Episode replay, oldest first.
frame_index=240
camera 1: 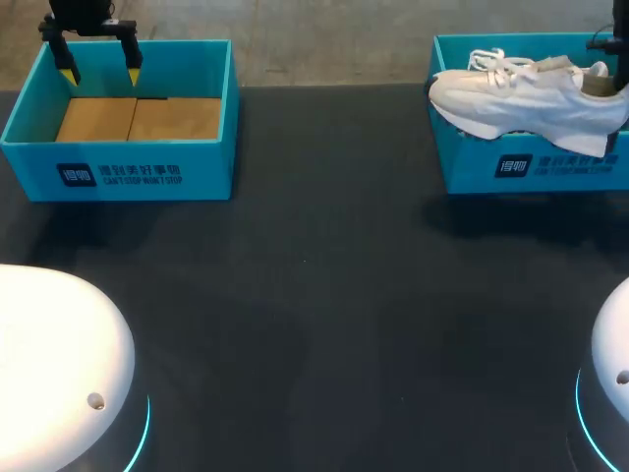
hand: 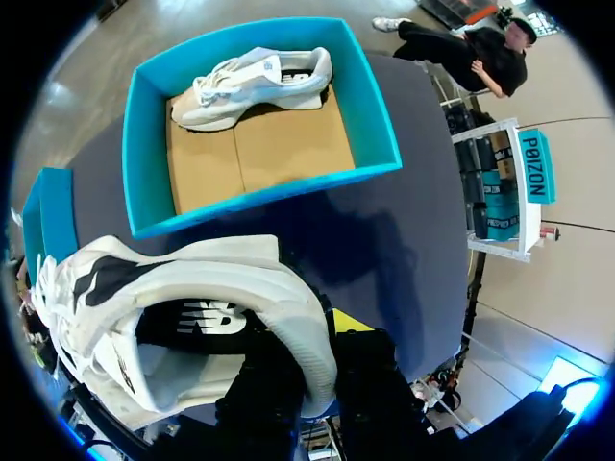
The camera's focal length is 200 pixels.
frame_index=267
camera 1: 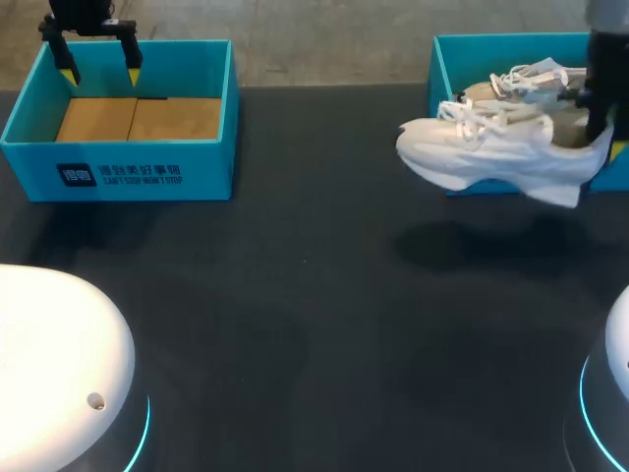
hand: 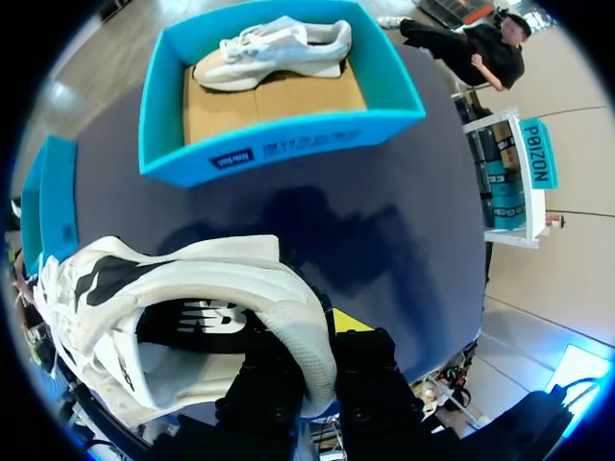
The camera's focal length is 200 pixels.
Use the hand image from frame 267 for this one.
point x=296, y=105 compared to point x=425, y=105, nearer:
Point x=296, y=105
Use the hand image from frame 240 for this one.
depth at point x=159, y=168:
25.4 cm
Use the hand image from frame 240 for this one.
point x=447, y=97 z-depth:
115.7 cm
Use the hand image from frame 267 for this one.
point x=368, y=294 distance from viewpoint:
37.7 cm
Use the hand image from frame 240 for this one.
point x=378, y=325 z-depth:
43.1 cm
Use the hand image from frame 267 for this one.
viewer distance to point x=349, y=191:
34.9 cm
